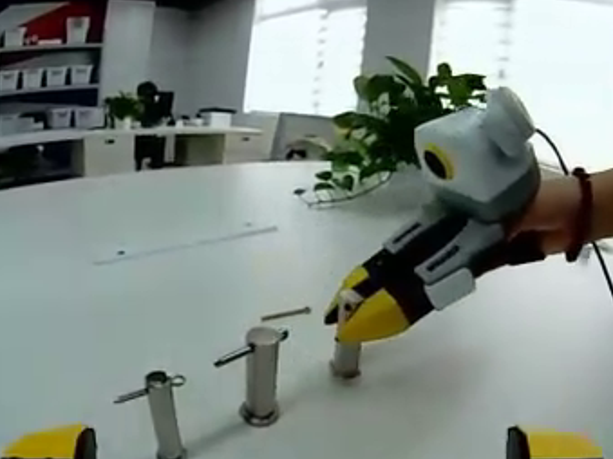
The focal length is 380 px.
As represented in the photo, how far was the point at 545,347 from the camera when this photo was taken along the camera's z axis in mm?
340

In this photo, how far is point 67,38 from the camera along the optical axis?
12.789ft

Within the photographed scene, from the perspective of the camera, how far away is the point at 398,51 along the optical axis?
2.672 metres

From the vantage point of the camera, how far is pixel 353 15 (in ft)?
10.018

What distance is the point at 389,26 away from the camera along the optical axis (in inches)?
105.74

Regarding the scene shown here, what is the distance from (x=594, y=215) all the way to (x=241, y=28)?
4864mm

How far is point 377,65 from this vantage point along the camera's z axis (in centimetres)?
284.4

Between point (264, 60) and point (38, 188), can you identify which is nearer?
point (38, 188)

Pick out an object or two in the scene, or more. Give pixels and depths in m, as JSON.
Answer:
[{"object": "pins", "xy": [165, 416], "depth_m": 0.167}]

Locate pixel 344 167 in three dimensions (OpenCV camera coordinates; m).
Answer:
(0.083, -0.136, 0.825)

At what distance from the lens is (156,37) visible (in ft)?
15.717

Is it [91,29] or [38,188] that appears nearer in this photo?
[38,188]

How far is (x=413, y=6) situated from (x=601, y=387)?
295.0cm

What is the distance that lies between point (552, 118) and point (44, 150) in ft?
14.732

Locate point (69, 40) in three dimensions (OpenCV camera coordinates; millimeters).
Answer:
(-3084, -2604, 3917)

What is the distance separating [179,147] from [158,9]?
2703 mm

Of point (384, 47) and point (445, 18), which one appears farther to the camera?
point (384, 47)

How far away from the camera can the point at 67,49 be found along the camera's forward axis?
3.964 metres
